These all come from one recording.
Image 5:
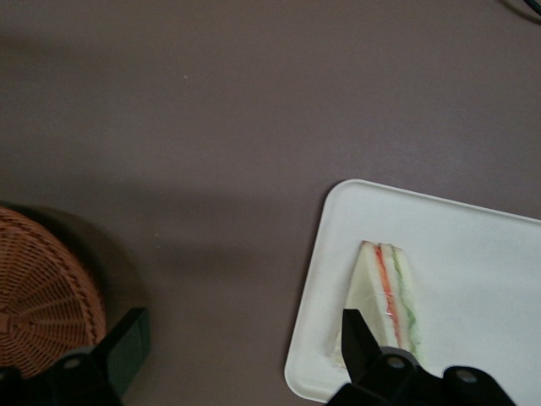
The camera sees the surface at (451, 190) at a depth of 37 cm.
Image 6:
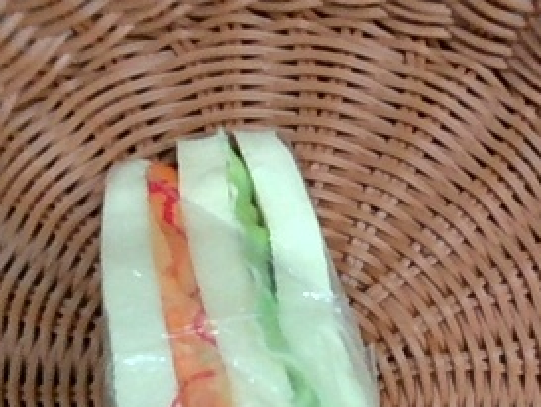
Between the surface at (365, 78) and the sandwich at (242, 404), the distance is 11 cm.
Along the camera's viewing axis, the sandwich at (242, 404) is 14 cm out.
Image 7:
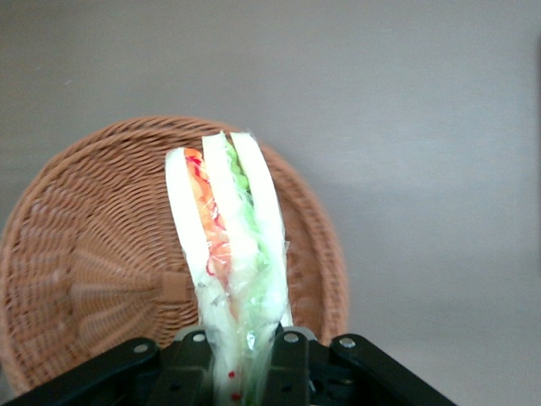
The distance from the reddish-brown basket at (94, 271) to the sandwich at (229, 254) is 24 cm.
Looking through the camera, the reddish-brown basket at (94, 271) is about 31 cm away.
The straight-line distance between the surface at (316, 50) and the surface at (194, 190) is 24 cm.
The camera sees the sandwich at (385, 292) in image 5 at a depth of 36 cm.
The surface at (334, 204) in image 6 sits 22 cm from the camera.
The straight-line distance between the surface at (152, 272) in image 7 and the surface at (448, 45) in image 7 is 35 cm.
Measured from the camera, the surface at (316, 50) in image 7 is 31 cm away.
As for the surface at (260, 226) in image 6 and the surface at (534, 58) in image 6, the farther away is the surface at (534, 58) in image 6.
